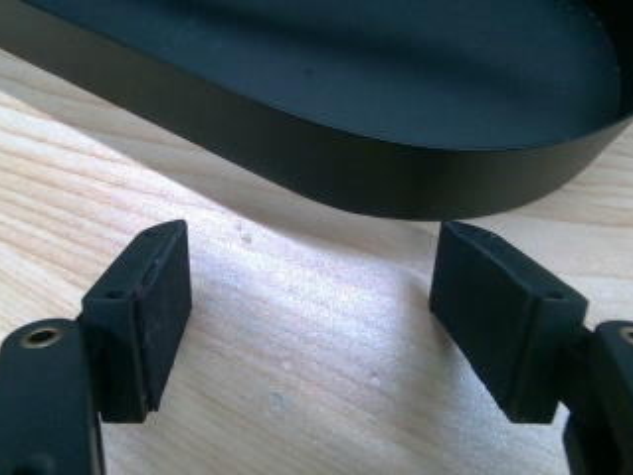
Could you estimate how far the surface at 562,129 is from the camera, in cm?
~14.0 cm
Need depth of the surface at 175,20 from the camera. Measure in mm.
~153 mm
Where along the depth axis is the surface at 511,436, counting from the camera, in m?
~0.097 m
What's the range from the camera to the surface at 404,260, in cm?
~11.6 cm
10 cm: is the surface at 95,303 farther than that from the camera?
no
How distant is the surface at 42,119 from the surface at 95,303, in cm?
~10.1 cm
